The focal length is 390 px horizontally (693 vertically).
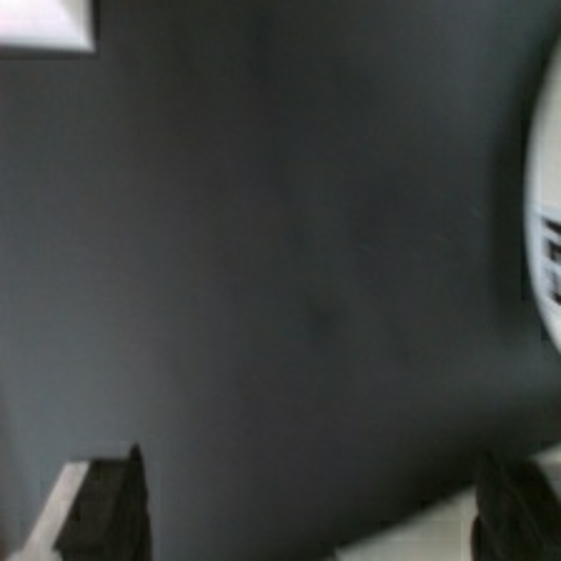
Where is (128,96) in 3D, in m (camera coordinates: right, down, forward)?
(-0.059, -0.039, 0.151)

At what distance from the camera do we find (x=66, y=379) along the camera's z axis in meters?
0.160

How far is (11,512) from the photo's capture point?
164mm

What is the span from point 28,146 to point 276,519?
130 millimetres

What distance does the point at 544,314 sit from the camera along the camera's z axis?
0.171 meters

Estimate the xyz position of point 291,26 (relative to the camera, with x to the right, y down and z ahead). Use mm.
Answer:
(3, -54, 153)

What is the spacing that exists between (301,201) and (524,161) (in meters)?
0.093

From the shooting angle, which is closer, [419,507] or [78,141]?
[78,141]

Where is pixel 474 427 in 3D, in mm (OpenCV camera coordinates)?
(84, 37, 175)

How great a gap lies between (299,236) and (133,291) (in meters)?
0.068

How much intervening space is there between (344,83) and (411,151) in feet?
0.104

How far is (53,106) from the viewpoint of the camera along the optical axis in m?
0.150

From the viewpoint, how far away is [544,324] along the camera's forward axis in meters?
0.173

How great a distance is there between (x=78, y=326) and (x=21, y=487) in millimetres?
47

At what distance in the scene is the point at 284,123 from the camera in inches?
6.15

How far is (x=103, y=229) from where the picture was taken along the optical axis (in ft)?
0.511

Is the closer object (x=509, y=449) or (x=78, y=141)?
(x=78, y=141)

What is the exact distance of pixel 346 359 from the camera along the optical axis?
0.550 feet

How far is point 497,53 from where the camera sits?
0.521 feet

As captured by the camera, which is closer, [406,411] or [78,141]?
[78,141]

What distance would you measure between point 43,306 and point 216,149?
7.7cm
